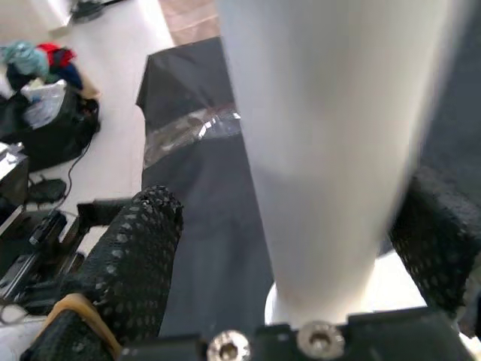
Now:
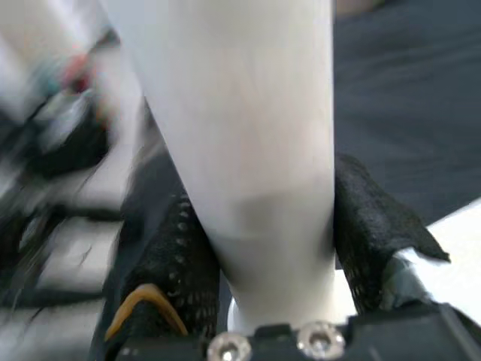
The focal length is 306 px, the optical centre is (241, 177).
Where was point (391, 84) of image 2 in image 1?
hidden
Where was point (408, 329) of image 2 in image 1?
on the gripper
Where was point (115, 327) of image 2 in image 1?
on the gripper
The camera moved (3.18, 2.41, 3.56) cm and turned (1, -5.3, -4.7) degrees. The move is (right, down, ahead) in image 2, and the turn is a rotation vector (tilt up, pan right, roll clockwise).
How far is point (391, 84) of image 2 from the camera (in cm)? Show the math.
In image 1: hidden, so can't triangulate
Depth ≈ 34.0 cm
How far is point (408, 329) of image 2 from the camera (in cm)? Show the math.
In image 1: it moves with the camera, so can't triangulate
Depth ≈ 5.5 cm
